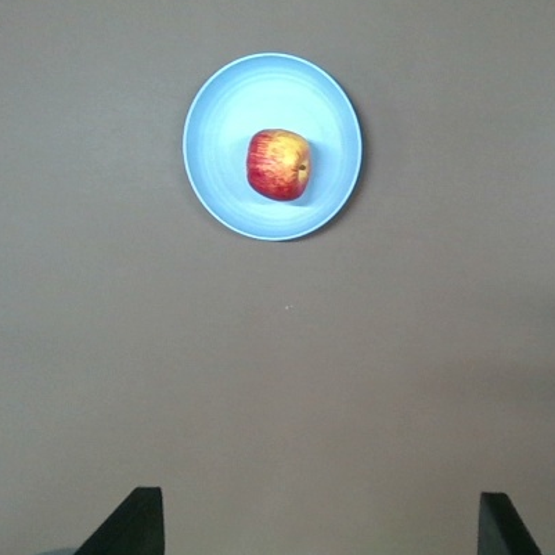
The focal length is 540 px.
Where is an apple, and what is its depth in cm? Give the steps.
Position in the image: (278, 154)
Opposite edges: (278, 129), (278, 199)
Apparent size = 199 - 129 = 70 px
Actual size: about 7.1 cm
Distance = focal length * actual size / apparent size = 540 * 7.1 / 70 = 54.8 cm
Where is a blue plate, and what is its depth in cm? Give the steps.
Position in the image: (263, 92)
Opposite edges: (207, 81), (336, 210)
Apparent size = sqrt((336 - 207)^2 + (210 - 81)^2) = 182 px
Actual size: about 19.8 cm
Distance = focal length * actual size / apparent size = 540 * 19.8 / 182 = 58.7 cm
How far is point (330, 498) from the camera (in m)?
0.697
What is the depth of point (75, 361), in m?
0.682
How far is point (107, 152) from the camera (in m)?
0.625
